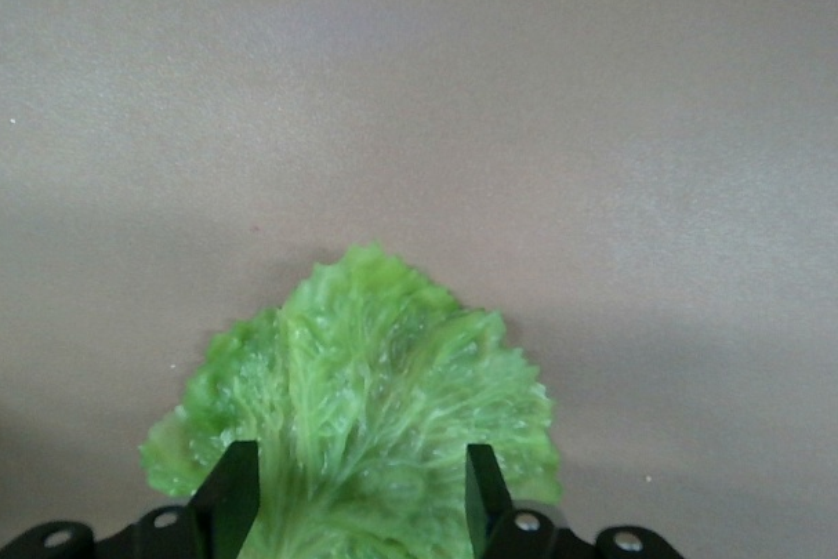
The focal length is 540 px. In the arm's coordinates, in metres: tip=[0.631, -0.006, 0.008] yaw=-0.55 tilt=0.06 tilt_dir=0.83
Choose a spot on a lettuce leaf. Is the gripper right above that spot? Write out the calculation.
Lettuce leaf: at (363, 384)
Going straight down, the gripper lands at: (364, 469)
Error right in the image ~ 0.000 m
Error up in the image ~ 0.028 m
Image right, in the arm's axes = (cos(yaw), sin(yaw)) = (cos(-0.55), sin(-0.55)) = (0.853, -0.523)
Image up, in the arm's axes = (-sin(yaw), cos(yaw)) = (0.523, 0.853)
Move = error right * image right + error up * image up = 0.000 * (0.853, -0.523) + 0.028 * (0.523, 0.853) = (0.015, 0.024) m
New position = tip + move = (0.631, -0.006) + (0.015, 0.024) = (0.646, 0.018) m
Distance to move = sqrt(0.015**2 + 0.024**2) = 0.028 m
Lined up (within 0.02 m)? 0.028 >= 0.02, so no
